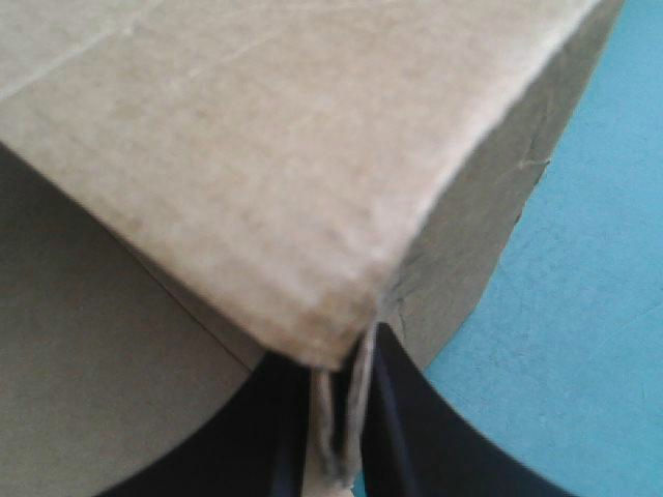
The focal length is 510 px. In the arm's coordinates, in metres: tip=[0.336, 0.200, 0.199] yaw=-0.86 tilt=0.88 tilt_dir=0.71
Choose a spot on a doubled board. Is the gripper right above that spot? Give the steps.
Doubled board: pixel (260, 155)
Spot straight below the gripper: (329, 429)
Error right in the image ≈ -0.016 m
Error up in the image ≈ 0.029 m
Image right, in the arm's axes = (cos(yaw), sin(yaw)) = (cos(-0.86), sin(-0.86)) = (0.652, -0.758)
Image up, in the arm's axes = (-sin(yaw), cos(yaw)) = (0.758, 0.652)
Move = error right × image right + error up × image up = -0.016 × (0.652, -0.758) + 0.029 × (0.758, 0.652) = (0.012, 0.031) m
Goal = tip + move = (0.336, 0.200) + (0.012, 0.031) = (0.348, 0.231) m
Length of the move = √(0.012² + 0.031²) = 0.033 m
Lined up (within 0.02 m)? 0.033 ≥ 0.02, so no
